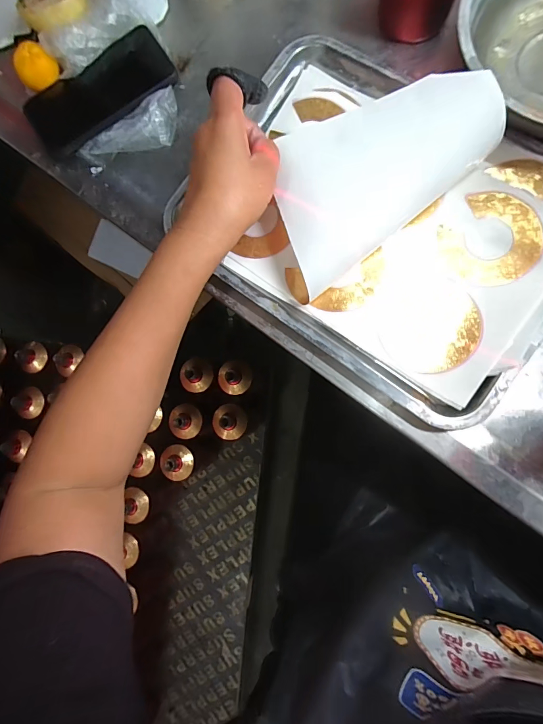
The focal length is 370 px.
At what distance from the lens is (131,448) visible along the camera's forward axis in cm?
28.7

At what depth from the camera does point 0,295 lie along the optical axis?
119.2 cm

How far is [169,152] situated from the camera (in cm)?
39.4

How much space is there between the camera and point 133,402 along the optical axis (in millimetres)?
271

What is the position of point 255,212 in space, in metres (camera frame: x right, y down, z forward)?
(-0.012, -0.113, 0.277)

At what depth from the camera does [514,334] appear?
303 mm

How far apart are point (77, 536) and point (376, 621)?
0.205 meters

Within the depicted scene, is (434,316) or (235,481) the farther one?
(235,481)

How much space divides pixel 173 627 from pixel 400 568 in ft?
2.925

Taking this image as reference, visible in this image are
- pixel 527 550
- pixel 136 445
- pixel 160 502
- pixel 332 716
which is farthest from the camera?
pixel 160 502

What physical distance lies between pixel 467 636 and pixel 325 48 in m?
0.529

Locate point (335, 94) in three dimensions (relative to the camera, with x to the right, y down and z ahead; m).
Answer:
(0.064, -0.266, 0.364)

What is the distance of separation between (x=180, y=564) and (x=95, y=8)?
1.049m

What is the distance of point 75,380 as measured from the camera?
0.266 metres

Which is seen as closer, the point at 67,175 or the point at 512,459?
the point at 512,459

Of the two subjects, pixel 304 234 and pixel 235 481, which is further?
pixel 235 481

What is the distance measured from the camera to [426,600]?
0.960 feet

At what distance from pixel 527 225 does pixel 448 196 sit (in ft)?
0.234

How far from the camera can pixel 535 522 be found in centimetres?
29.3

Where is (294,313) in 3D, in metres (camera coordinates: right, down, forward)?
(0.021, -0.044, 0.331)

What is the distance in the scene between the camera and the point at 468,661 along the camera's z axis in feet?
0.813

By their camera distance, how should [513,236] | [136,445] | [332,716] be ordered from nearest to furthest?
[332,716] → [136,445] → [513,236]
